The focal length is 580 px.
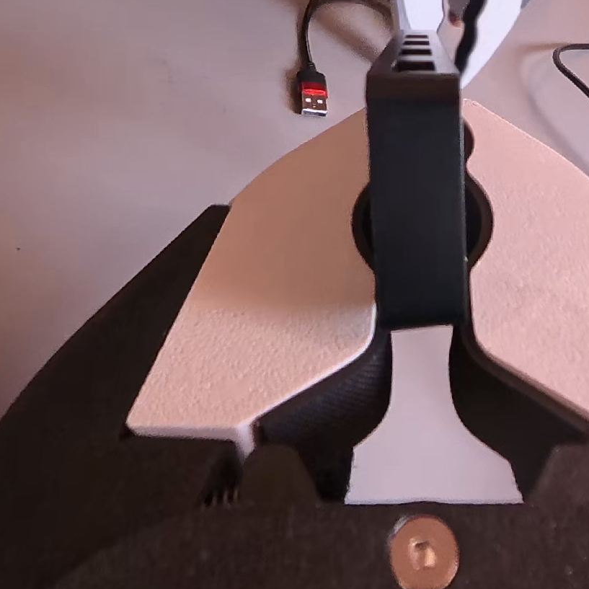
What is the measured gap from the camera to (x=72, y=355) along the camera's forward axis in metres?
0.08

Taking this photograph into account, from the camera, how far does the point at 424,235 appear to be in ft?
0.21

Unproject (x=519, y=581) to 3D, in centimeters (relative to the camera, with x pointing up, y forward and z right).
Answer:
(-2.3, 5.2, 1.9)

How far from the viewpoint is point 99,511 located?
68 mm

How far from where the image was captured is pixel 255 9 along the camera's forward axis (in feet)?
1.02

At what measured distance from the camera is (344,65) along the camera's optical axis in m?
0.30

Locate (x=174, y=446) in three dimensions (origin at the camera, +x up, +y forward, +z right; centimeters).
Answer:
(-1.5, 7.2, -1.1)

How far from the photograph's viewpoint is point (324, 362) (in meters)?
0.07

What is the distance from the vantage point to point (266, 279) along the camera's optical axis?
0.283 ft

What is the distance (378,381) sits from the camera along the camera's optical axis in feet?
0.26

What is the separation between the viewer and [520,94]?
0.31 meters

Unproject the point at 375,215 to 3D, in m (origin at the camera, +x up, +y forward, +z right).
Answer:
(0.009, 0.064, 0.009)
